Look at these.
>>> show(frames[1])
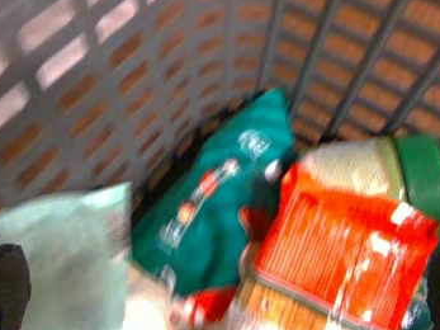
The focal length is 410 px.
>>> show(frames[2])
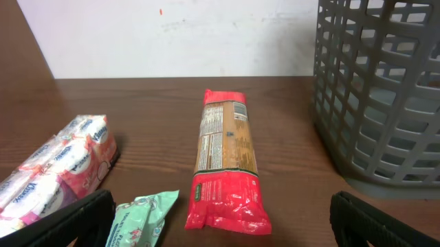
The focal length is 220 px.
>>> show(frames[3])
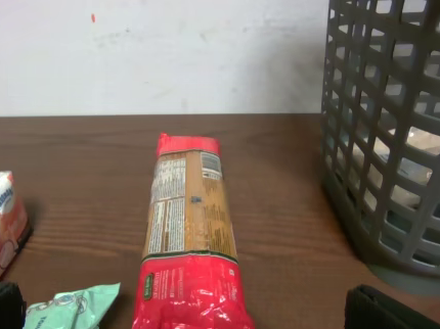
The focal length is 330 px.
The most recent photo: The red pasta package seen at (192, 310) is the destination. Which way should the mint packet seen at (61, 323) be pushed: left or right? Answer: right
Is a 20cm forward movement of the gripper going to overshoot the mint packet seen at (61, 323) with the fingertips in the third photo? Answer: Yes.
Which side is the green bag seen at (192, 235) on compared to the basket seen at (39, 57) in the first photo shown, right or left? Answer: right
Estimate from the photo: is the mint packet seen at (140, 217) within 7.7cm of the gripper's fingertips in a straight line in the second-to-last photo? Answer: No.
